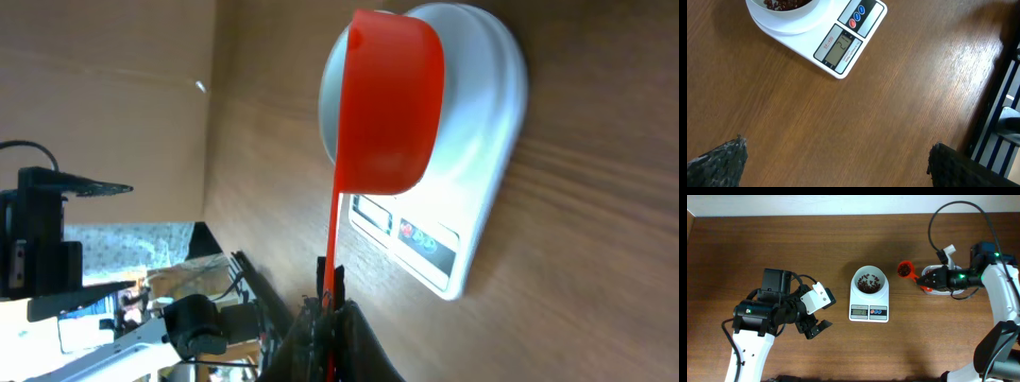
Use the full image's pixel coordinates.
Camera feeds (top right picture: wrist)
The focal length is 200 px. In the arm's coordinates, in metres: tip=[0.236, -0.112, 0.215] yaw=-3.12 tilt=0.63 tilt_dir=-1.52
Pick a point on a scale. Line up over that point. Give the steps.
Scale: at (840, 40)
Where the gripper would land: (842, 128)
Gap right in the picture: about -0.004 m
Gap up in the picture: about 0.141 m
Picture right, in the arm's axes = (cos(yaw), sin(yaw)) = (cos(-3.12), sin(-3.12)) = (-1.000, -0.022)
Picture up, in the arm's axes = (-sin(yaw), cos(yaw)) = (0.022, -1.000)
Move = gap right * picture right + gap up * picture up = -0.004 * (-1.000, -0.022) + 0.141 * (0.022, -1.000) = (0.007, -0.141) m
New position = tip + move = (0.236, -0.112) + (0.007, -0.141) = (0.243, -0.253) m
Length of the move = sqrt(0.007^2 + (-0.141)^2) = 0.141 m
Already lined up (within 0.02 m)? 0.141 >= 0.02, so no
